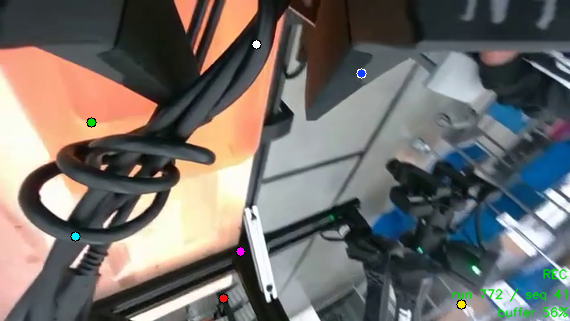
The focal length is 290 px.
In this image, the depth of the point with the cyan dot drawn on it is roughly 7.2 centimetres.
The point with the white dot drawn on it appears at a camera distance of 7.4 centimetres.
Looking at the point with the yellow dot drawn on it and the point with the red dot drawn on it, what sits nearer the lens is the point with the red dot drawn on it.
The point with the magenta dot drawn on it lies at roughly 47.6 centimetres from the camera.
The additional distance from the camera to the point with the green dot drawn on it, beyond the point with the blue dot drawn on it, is 14.1 centimetres.
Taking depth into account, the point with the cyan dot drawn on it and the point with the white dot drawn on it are 6.7 centimetres apart.
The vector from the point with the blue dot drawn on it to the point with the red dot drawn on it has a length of 250.7 centimetres.
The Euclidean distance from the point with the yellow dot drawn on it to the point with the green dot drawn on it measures 378.1 centimetres.
